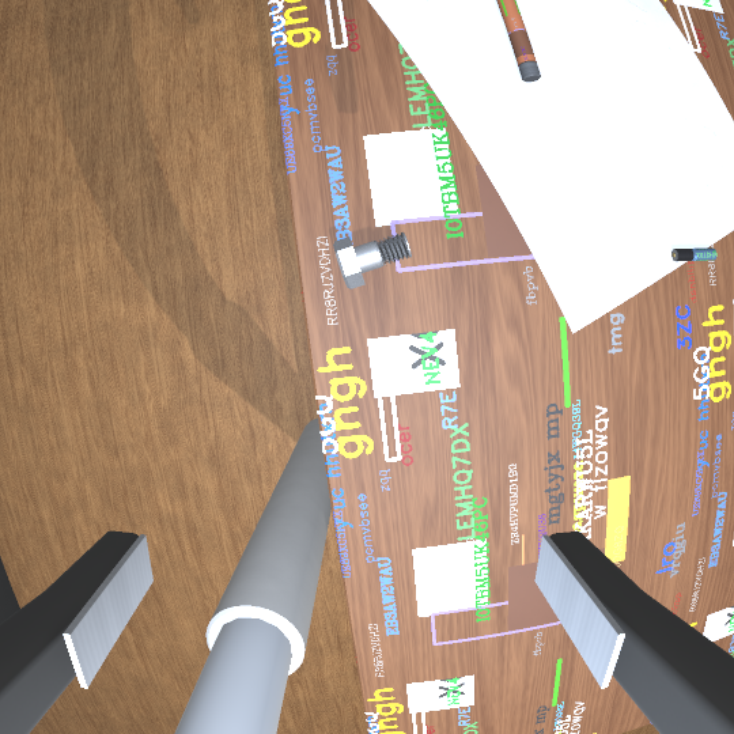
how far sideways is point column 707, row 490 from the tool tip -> 336 mm to the right
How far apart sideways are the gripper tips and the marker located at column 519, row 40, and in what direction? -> 136 mm to the right
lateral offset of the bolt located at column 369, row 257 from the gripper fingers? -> 17 mm to the right
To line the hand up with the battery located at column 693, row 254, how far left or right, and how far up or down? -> 286 mm to the right, then 100 mm up
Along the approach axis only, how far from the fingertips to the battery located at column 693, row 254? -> Around 252 mm
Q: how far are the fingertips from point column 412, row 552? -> Around 316 mm
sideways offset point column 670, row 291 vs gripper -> 270 mm to the right
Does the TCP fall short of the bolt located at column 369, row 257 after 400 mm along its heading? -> Nope
